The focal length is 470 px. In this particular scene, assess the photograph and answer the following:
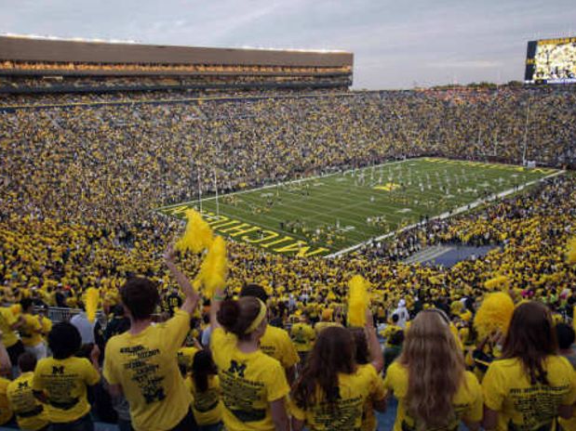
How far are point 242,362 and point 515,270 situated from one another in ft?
44.9

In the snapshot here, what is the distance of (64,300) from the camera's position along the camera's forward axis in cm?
1119

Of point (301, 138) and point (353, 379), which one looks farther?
point (301, 138)

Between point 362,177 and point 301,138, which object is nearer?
point 362,177

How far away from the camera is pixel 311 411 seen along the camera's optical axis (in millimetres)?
2868

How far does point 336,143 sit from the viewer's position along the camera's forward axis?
55509 millimetres

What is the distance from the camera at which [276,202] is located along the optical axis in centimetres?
3632

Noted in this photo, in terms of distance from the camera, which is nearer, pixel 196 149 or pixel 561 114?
pixel 196 149

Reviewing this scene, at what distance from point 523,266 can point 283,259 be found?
10454 mm

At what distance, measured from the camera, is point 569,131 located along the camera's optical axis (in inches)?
2089

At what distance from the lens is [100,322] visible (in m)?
8.80

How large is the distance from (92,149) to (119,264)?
25.1 m

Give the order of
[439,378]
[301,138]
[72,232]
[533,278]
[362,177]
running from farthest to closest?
[301,138]
[362,177]
[72,232]
[533,278]
[439,378]

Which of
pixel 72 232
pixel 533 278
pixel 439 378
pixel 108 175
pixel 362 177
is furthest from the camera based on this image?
pixel 362 177

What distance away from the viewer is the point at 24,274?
46.9 ft

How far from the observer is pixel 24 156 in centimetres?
3455

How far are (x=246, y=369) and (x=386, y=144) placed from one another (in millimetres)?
57805

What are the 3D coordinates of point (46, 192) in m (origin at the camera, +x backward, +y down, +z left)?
(-30.62, -1.46, 15.47)

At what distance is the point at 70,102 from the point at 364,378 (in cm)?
5229

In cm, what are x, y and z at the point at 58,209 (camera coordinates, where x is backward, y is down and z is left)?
(-2837, -36, 1363)

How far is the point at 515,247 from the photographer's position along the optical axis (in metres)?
19.5

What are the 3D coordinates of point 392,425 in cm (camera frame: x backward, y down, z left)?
(-484, 218, -108)

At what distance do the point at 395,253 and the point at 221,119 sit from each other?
35.2 metres
